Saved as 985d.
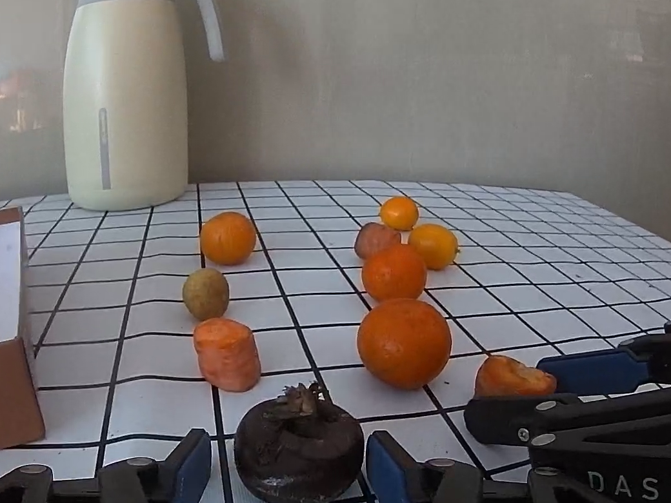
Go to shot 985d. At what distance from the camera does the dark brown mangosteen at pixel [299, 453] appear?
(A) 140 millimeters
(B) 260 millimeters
(A) 140 millimeters

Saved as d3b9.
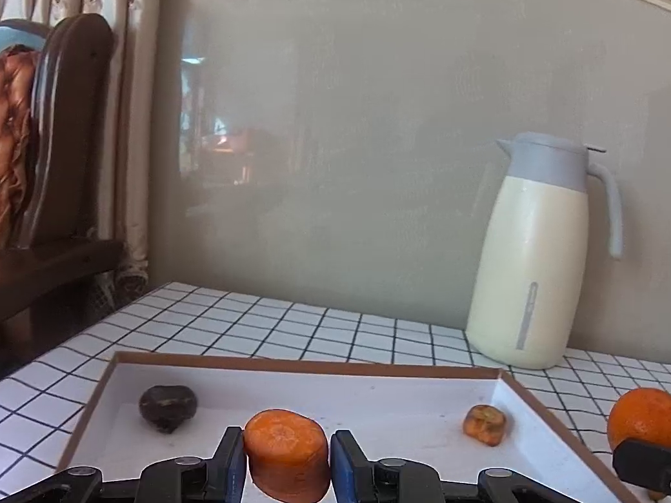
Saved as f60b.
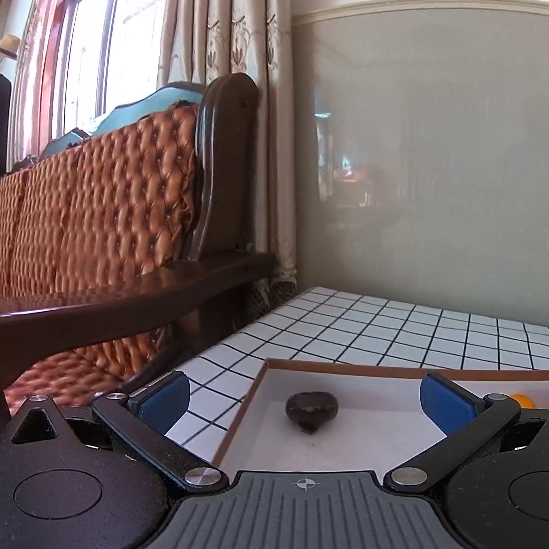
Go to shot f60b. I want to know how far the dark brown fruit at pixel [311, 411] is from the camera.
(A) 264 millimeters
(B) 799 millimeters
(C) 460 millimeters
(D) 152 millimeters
(A) 264 millimeters

